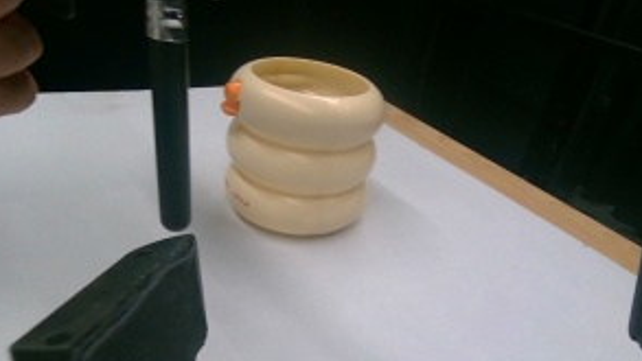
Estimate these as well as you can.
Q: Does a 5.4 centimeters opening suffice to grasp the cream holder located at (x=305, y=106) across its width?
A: No
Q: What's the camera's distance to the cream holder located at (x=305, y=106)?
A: 27.6 centimeters
